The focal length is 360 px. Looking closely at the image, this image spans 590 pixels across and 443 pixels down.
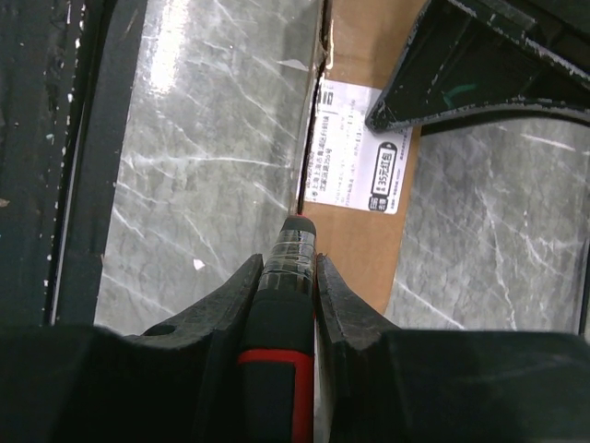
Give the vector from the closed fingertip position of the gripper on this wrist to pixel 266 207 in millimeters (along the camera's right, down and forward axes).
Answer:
(-24, -28, 151)

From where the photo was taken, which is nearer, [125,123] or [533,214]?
[125,123]

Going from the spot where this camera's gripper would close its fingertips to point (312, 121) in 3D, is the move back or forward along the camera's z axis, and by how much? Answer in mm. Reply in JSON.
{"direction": "forward", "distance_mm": 72}

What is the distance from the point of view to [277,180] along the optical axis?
29.8cm

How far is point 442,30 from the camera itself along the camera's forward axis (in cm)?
18.1

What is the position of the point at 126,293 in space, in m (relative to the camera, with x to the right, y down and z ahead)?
(-0.142, 0.060, 0.292)

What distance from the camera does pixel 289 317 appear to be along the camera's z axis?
0.098 m

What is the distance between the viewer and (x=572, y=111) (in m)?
0.150

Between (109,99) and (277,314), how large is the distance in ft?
0.816

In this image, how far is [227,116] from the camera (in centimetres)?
28.3

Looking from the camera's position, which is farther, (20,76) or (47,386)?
(20,76)

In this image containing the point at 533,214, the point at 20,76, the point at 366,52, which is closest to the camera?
the point at 366,52

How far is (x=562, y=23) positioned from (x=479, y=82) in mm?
37

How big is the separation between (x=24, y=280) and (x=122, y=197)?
0.318 ft

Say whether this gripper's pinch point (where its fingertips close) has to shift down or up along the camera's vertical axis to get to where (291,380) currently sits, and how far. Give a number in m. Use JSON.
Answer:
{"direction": "down", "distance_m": 0.018}

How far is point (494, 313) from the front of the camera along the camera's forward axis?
35.7 cm

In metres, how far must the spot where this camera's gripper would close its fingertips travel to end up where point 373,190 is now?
0.104

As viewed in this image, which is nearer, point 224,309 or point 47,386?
point 47,386

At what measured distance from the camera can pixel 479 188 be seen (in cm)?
33.1

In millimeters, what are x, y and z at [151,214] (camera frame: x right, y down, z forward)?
(-119, -4, 286)

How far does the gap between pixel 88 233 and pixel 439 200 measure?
29.6 centimetres

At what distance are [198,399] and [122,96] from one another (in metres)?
0.271

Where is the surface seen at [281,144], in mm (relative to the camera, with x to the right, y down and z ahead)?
(-16, -61, 294)

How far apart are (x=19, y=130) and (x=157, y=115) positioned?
96mm

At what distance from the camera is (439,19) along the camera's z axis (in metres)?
0.180

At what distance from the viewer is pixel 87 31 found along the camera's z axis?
10.16 inches

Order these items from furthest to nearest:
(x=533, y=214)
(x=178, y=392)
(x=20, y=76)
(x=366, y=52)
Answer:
(x=533, y=214), (x=20, y=76), (x=366, y=52), (x=178, y=392)
